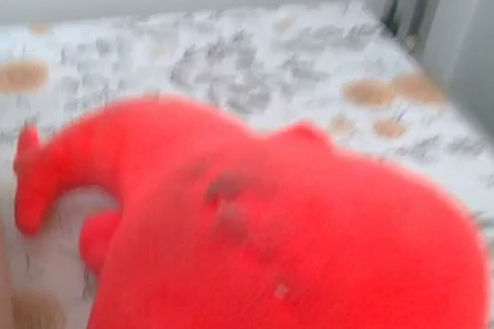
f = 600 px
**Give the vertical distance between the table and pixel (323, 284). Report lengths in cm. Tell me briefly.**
Pixel (323, 284) is 9.1 cm above the table.

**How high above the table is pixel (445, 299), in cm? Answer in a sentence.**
Relative to the table, the height of pixel (445, 299) is 8.2 cm.

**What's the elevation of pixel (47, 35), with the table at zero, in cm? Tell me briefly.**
Measured up from the table, pixel (47, 35) is at 0.0 cm.

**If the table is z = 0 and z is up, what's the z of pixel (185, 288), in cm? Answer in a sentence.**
Relative to the table, the height of pixel (185, 288) is 8.2 cm.

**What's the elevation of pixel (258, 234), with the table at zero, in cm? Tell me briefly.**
Pixel (258, 234) is 9.4 cm above the table.

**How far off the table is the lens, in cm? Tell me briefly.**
The lens's height over the table is 20.4 cm.

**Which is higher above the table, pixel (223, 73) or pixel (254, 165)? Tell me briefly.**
Of pixel (223, 73) and pixel (254, 165), pixel (254, 165) is higher.

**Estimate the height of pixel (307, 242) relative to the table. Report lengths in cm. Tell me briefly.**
Pixel (307, 242) is 9.5 cm above the table.

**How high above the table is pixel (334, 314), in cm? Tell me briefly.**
Measured up from the table, pixel (334, 314) is at 8.7 cm.

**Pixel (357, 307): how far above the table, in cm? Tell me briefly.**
Measured up from the table, pixel (357, 307) is at 8.7 cm.

